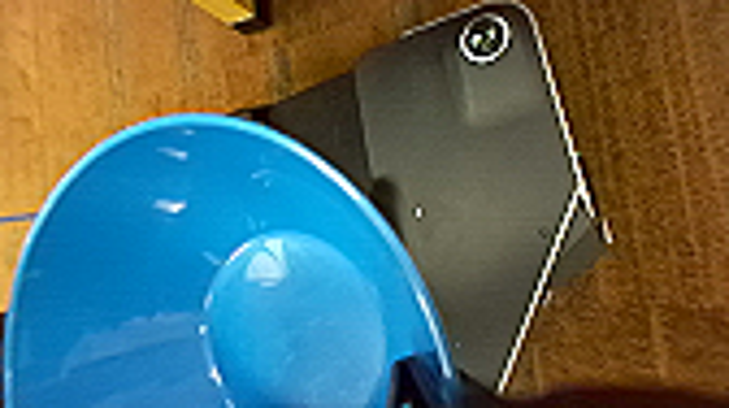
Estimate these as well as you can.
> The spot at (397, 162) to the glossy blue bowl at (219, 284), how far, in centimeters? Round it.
~33 centimeters
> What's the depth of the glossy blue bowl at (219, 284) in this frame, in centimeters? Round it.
The glossy blue bowl at (219, 284) sits about 19 centimeters away.
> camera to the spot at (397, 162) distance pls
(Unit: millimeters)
Somewhere near 489 millimeters.
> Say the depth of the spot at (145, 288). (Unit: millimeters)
Around 180 millimeters.
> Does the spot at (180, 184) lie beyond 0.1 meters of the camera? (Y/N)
Y.
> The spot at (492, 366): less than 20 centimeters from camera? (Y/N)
N.
